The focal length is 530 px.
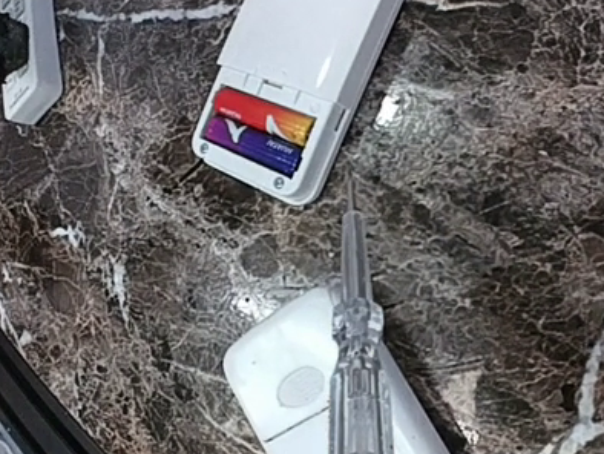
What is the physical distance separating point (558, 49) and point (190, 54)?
0.147 m

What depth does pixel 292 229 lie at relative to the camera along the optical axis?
18.4 cm

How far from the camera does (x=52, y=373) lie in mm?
253

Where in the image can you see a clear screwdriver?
(353,385)

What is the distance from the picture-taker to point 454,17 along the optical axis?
16.0 cm

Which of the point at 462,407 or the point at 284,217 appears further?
the point at 284,217

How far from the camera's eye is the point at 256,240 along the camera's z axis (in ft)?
0.628

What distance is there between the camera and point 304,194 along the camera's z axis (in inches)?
6.75

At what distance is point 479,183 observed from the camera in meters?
0.153

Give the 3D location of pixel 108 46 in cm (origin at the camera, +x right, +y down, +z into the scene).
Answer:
(-10.0, -9.1, 24.6)

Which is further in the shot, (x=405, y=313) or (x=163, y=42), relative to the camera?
(x=163, y=42)

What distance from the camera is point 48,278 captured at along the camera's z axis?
0.844 ft

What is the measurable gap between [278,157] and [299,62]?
0.032 meters

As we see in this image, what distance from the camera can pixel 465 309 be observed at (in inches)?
6.01

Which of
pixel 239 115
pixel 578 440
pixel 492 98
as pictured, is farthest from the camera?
pixel 239 115

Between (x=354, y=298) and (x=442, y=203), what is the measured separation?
0.053 meters

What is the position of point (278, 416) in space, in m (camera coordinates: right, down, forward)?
(-0.008, 0.061, 0.162)

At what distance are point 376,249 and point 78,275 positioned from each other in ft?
0.507
